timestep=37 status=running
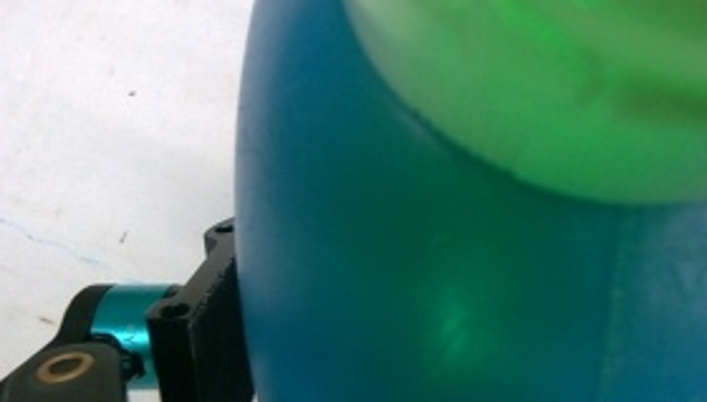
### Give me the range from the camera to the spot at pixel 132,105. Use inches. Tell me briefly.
Estimated at 9 inches.

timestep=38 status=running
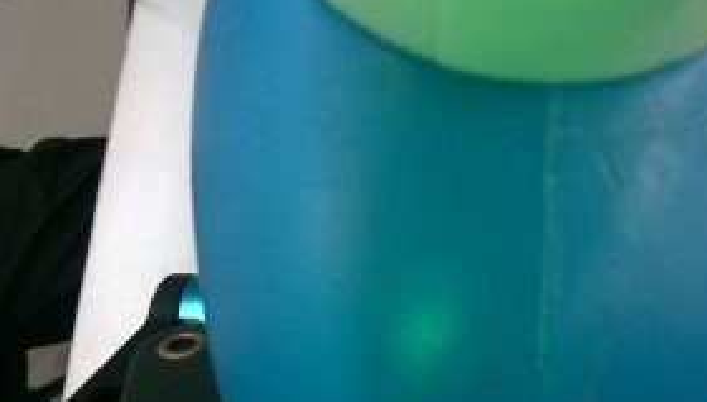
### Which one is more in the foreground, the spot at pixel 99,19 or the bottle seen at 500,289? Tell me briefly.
The bottle seen at 500,289 is closer to the camera.

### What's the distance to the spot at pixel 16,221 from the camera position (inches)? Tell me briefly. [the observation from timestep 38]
The spot at pixel 16,221 sits about 16 inches away.

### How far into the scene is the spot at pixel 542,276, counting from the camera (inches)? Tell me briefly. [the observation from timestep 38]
It's roughly 2 inches from the lens.

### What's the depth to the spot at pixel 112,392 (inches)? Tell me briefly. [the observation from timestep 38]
Around 3 inches.

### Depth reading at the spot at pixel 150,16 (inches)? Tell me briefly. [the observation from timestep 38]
The spot at pixel 150,16 sits about 14 inches away.

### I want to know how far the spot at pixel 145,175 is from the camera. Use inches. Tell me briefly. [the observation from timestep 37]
Estimated at 9 inches.

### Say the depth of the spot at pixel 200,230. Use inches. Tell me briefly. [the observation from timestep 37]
8 inches.

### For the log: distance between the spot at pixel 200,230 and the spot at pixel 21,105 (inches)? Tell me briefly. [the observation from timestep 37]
About 4 inches.

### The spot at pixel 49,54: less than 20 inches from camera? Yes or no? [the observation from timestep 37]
yes

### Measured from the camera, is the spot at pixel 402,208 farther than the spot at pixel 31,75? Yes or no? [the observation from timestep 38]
no

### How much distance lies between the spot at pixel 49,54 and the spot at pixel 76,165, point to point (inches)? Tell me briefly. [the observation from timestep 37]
Best guess: 2 inches.

